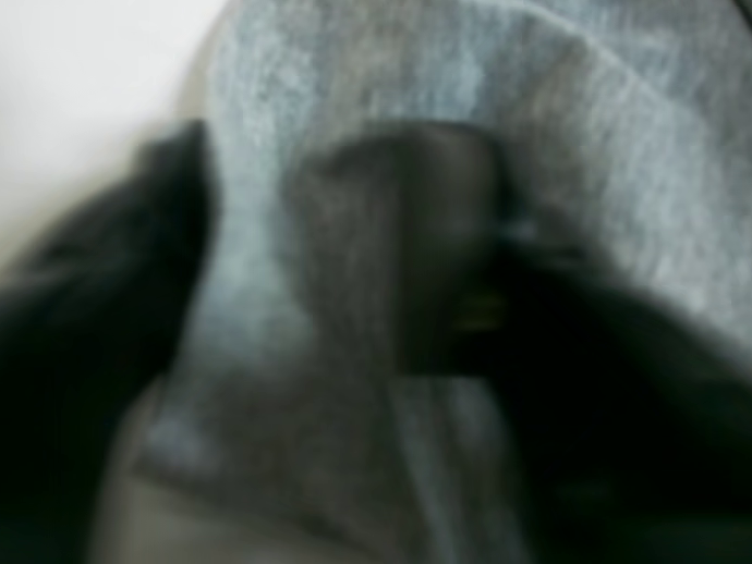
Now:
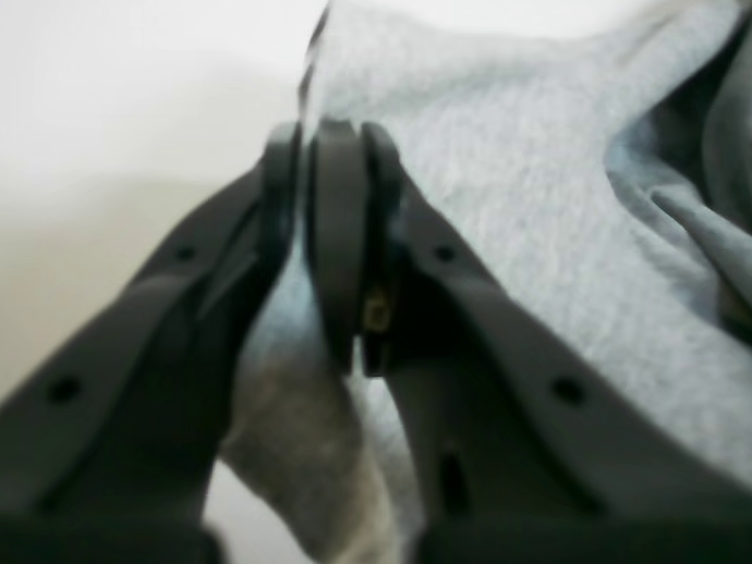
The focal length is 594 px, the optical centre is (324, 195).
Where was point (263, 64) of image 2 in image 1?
out of view
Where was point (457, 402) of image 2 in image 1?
on the gripper
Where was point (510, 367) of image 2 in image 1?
on the gripper
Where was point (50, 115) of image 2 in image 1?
out of view
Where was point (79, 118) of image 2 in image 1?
out of view
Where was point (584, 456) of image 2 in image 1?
on the gripper
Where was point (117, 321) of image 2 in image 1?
on the gripper
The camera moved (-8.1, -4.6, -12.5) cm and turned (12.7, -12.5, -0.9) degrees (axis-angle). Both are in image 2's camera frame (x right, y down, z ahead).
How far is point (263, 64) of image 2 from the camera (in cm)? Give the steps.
Match in image 1: out of view, so can't triangulate
Depth by eye ≈ 31.7 cm
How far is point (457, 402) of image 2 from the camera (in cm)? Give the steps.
Match in image 1: it moves with the camera, so can't triangulate
Depth by eye ≈ 7.7 cm
